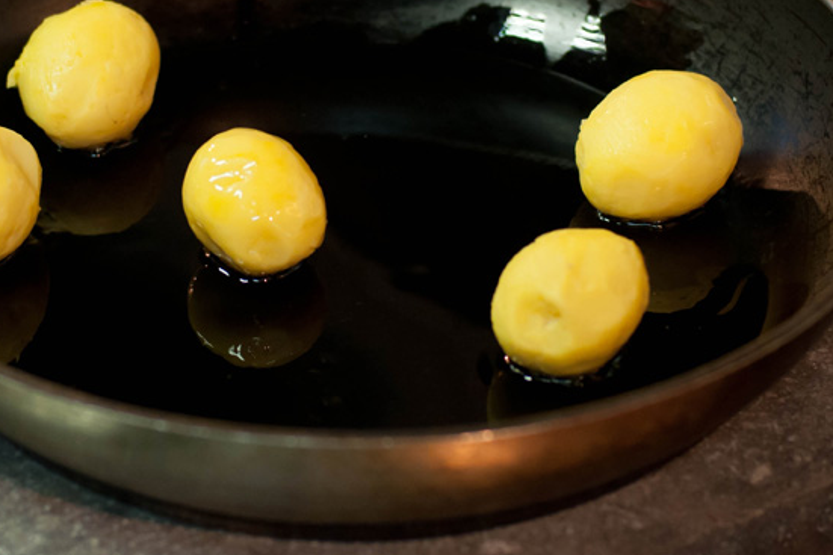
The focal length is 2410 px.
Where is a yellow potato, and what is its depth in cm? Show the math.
Pixel: (658, 145)
Edges: (582, 188), (733, 105)
Size in pixels = sqrt((733 - 582)**2 + (188 - 105)**2) = 172 px
Physical size ~ 4.3 cm
Depth = focal length * physical size / size in pixels = 2410 * 4.3 / 172 = 60.2 cm
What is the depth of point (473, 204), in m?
0.616
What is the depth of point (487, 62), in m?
0.666
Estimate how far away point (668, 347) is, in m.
0.569
